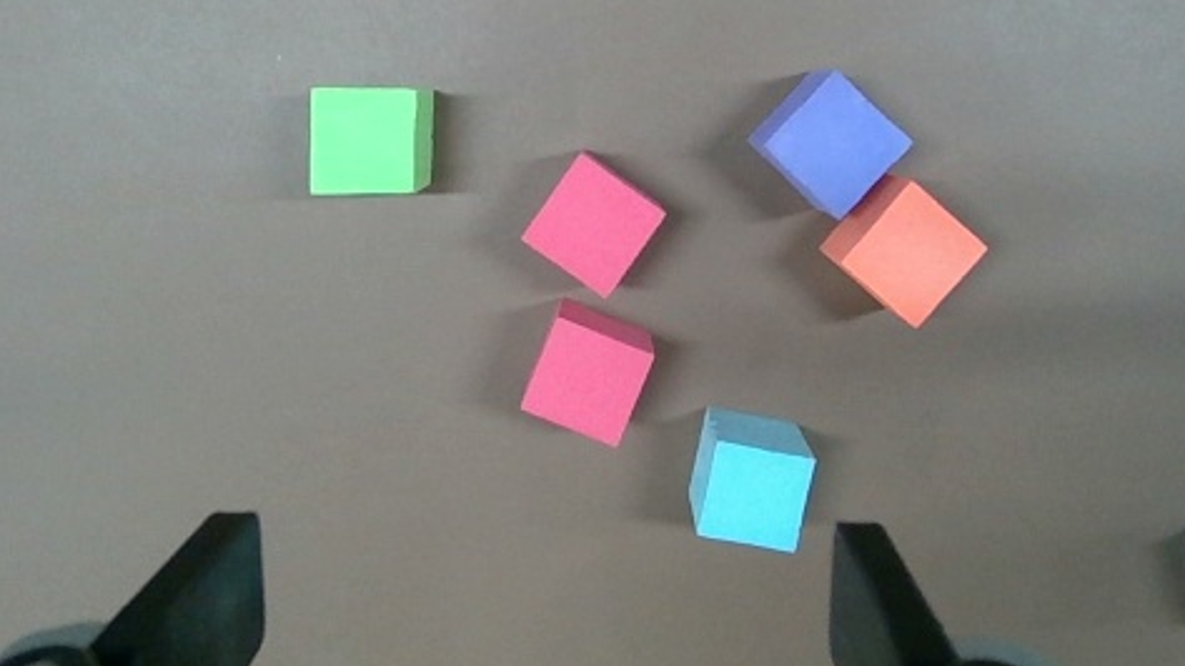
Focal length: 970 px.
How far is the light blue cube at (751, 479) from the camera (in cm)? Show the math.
Real span ≈ 7.9 cm
Opposite edges: (739, 541), (764, 416)
Apparent span = √((764 − 739)² + (541 − 416)²) = 127 px
Distance = focal length × real span ÷ apparent span = 970 × 7.9 ÷ 127 = 60.3 cm
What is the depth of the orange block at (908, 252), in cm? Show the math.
Real span ≈ 7.1 cm
Opposite edges: (857, 206), (950, 290)
Apparent span = √((950 − 857)² + (290 − 206)²) = 125 px
Distance = focal length × real span ÷ apparent span = 970 × 7.1 ÷ 125 = 55.1 cm
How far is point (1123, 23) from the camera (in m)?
0.598
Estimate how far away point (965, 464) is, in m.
0.627
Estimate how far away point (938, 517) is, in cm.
63.0
